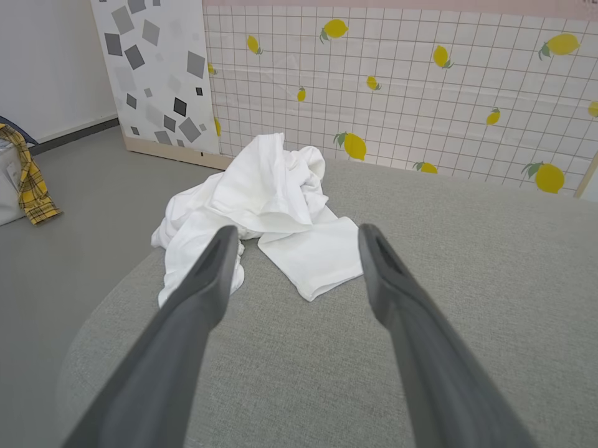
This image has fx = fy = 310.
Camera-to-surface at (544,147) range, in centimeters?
87.5
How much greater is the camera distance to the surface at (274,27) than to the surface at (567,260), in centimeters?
59.8
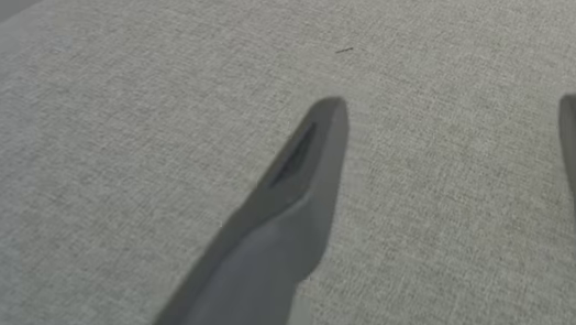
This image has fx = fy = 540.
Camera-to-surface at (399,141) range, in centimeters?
21.6
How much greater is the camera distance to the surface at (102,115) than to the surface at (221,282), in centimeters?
16.1
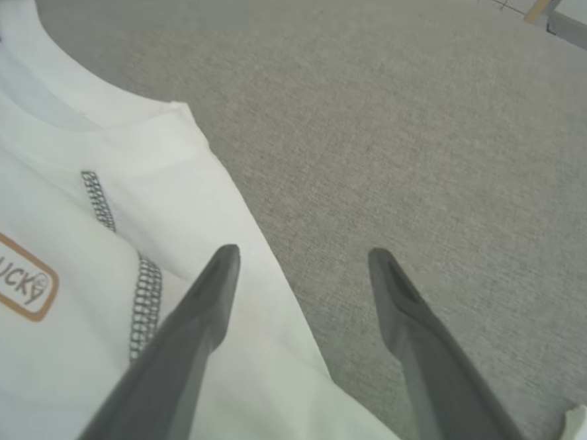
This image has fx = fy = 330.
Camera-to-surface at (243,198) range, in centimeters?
15.4
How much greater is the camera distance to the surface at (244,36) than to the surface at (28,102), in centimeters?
4.1
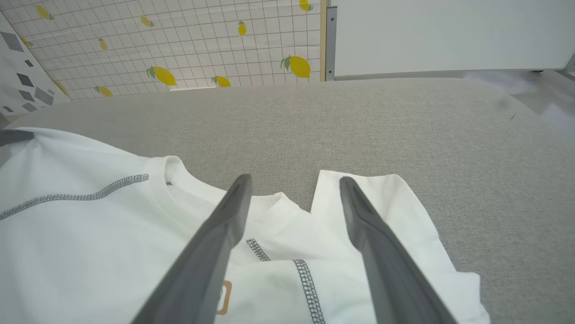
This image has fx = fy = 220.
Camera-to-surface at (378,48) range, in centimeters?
96.1
